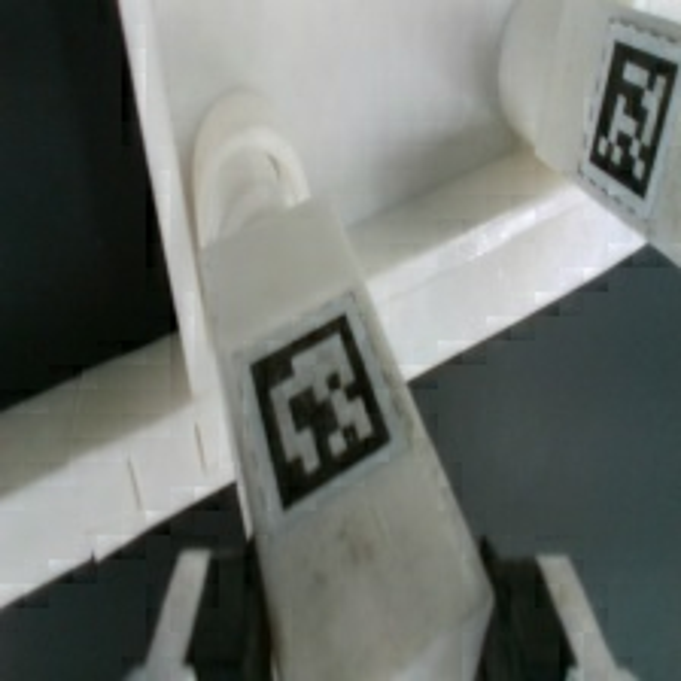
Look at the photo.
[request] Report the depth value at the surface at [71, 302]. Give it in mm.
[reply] 158 millimetres
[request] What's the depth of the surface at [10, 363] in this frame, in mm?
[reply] 157 millimetres
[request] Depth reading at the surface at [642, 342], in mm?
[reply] 260 millimetres
